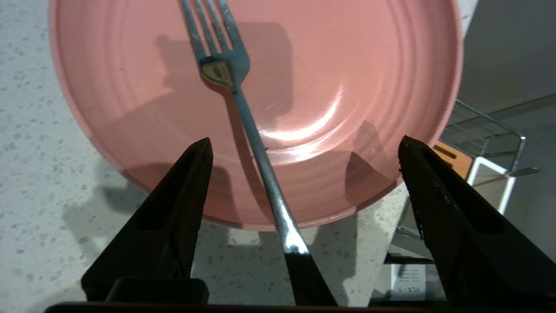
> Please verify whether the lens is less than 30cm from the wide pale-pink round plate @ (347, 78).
yes
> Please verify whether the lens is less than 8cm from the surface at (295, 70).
no
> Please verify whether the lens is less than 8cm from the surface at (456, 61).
no
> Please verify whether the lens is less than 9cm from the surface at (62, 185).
no
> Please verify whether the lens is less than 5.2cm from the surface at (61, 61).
no
